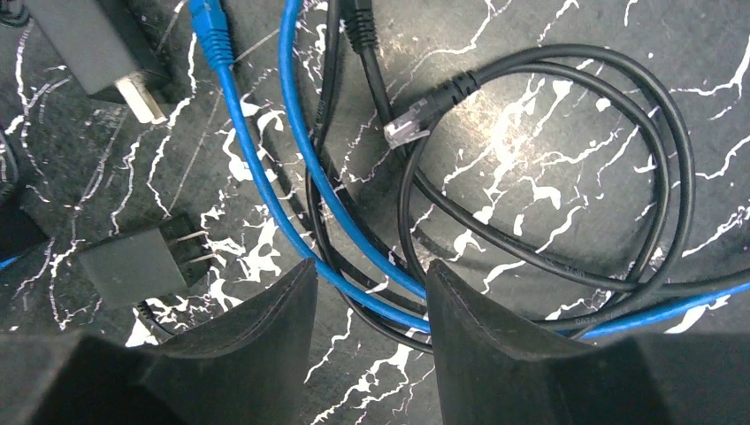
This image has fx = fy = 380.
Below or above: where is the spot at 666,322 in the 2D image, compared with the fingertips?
below
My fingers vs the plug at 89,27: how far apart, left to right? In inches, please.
left by 4.0in
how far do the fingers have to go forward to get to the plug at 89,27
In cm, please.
7.0cm
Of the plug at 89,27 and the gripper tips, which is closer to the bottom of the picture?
the gripper tips
